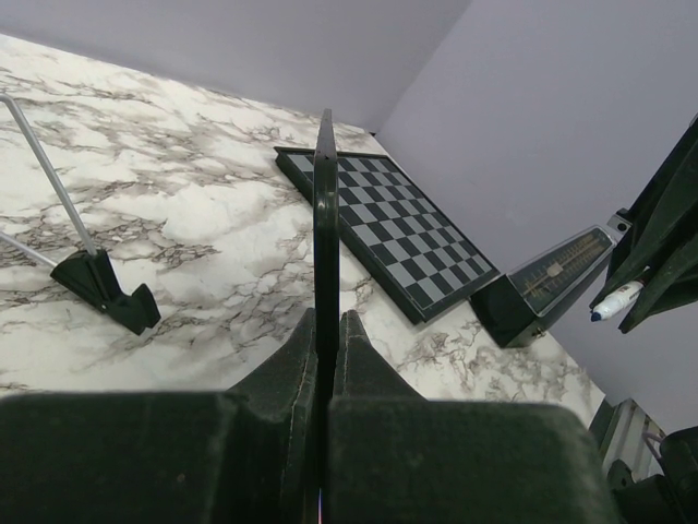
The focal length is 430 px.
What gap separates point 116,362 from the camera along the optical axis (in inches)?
11.24

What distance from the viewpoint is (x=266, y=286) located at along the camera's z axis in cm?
42.2

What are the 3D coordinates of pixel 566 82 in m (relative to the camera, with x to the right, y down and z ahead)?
(0.381, -0.327, 0.750)

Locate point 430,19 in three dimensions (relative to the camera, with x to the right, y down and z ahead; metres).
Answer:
(0.152, -0.481, 0.822)

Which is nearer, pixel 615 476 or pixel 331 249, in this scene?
pixel 331 249

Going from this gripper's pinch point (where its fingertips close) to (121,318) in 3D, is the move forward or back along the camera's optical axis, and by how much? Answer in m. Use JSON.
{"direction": "forward", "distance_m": 0.151}

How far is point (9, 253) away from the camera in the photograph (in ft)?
0.967

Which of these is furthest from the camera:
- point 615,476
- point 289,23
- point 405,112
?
point 405,112

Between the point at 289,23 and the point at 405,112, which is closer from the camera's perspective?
the point at 289,23

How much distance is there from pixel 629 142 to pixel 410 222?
1.281 feet

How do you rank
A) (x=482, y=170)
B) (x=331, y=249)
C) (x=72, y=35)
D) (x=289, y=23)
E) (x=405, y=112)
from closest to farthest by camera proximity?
(x=331, y=249) → (x=72, y=35) → (x=289, y=23) → (x=482, y=170) → (x=405, y=112)

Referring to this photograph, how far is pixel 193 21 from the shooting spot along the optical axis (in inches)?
22.54

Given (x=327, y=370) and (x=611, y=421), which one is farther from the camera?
(x=611, y=421)

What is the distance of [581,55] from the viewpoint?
731 mm

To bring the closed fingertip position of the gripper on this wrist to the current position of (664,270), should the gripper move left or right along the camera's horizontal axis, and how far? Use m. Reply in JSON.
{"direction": "right", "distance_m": 0.177}

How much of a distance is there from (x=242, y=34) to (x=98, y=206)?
39.6cm

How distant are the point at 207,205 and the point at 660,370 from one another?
0.760 meters

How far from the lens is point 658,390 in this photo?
0.717m

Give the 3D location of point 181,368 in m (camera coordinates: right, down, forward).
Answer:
(-0.124, 0.074, 0.311)

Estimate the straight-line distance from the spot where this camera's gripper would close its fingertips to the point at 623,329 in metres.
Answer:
0.183

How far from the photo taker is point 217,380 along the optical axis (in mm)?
321

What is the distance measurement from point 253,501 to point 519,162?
86.4 centimetres

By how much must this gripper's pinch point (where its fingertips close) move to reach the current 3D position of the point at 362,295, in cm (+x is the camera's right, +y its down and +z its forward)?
(1.9, 1.5, 35.7)

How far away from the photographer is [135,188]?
411mm

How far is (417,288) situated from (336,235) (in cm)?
46.5

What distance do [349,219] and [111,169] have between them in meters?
0.282

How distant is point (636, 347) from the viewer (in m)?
0.729
